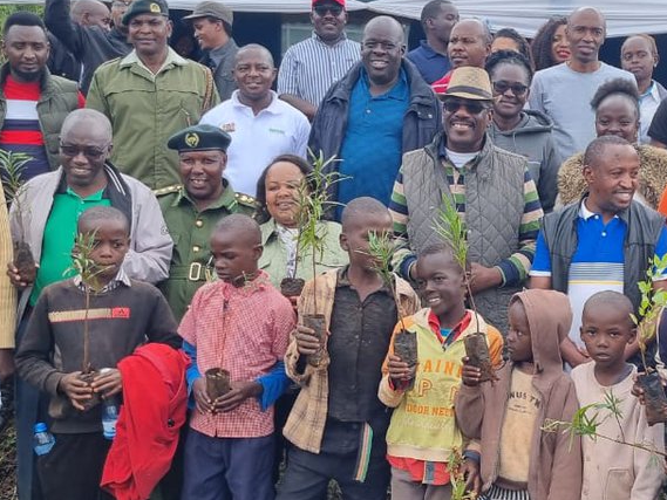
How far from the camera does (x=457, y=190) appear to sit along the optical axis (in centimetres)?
435

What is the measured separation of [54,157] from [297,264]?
5.51 feet

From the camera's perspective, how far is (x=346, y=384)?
3.93m

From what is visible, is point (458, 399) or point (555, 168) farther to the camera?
point (555, 168)

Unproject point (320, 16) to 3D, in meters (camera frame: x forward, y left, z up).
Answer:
(6.10, 0.07, 1.42)

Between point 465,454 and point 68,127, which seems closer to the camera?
point 465,454

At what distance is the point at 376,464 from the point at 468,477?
1.45 feet

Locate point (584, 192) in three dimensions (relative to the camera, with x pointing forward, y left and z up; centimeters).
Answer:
(418, -107, 25)

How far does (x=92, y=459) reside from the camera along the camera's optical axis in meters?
4.22

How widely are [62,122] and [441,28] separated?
7.59ft

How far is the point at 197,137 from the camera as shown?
4561 mm

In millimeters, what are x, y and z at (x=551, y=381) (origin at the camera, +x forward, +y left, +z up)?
(3596, -799, -482)

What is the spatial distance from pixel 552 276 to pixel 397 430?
3.03 ft

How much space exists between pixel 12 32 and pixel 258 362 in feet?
7.58

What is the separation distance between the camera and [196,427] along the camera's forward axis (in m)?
4.16

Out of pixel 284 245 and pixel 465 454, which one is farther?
pixel 284 245

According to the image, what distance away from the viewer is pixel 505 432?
12.0 ft

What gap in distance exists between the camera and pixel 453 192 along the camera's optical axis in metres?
4.35

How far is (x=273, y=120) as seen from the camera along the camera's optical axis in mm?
5391

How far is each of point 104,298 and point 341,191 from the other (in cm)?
149

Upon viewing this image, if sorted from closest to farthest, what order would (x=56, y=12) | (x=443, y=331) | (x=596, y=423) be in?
1. (x=596, y=423)
2. (x=443, y=331)
3. (x=56, y=12)

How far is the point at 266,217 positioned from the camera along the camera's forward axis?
15.6ft

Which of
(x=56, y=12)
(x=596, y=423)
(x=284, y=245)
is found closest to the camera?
(x=596, y=423)
